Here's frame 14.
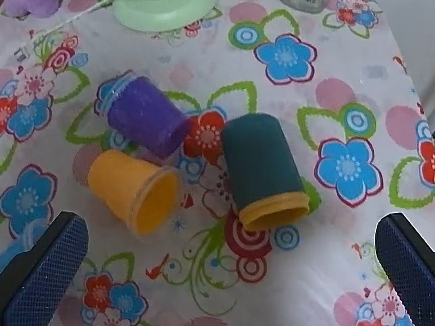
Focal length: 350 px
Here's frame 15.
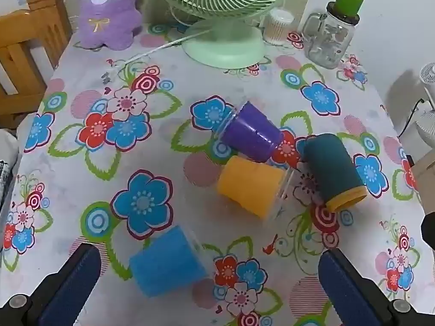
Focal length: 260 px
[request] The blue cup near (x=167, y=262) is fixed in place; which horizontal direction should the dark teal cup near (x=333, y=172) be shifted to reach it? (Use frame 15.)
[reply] left
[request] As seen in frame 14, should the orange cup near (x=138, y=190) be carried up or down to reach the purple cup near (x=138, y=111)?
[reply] up
